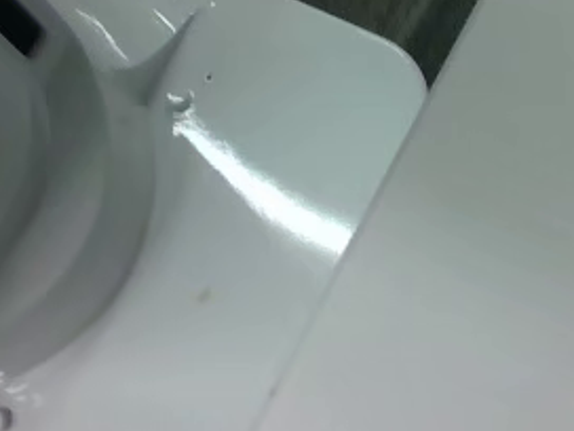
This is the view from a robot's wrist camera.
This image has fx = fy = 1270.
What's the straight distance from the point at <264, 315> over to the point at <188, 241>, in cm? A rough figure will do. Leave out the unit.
7
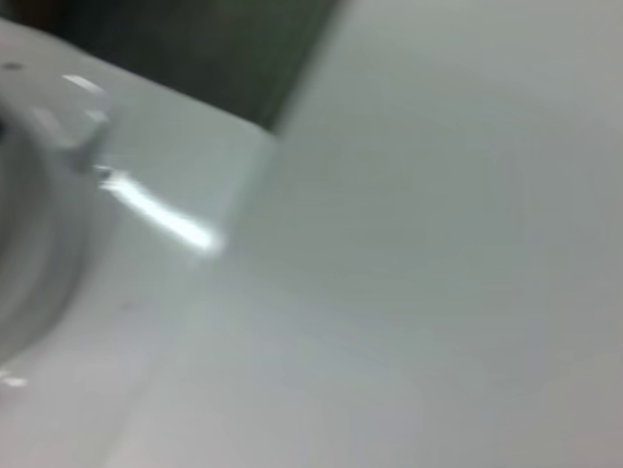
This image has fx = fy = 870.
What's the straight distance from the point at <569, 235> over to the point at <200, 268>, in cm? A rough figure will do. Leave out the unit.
9
